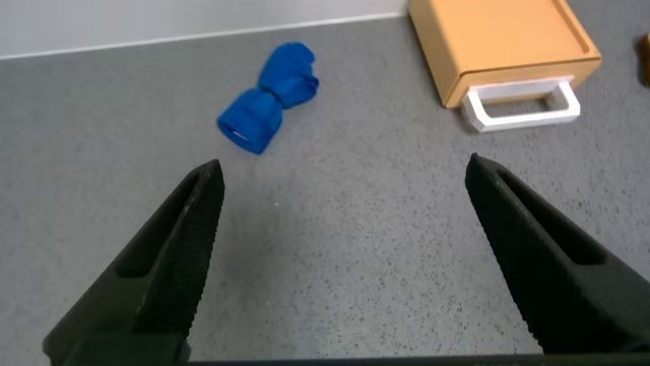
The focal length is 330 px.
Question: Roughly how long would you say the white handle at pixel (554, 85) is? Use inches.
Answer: roughly 6.0in

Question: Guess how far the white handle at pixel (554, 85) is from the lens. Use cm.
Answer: roughly 45.3cm

